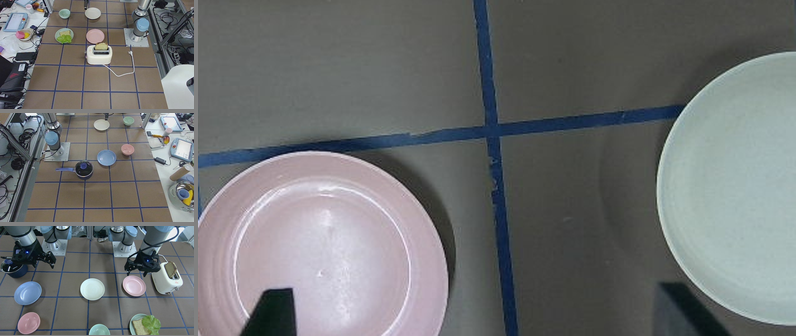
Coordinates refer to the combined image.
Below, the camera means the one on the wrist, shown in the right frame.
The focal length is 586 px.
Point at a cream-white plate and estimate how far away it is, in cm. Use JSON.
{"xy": [751, 187], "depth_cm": 44.9}
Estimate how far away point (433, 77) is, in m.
0.463
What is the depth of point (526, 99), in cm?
46.0
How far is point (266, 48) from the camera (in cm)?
46.7
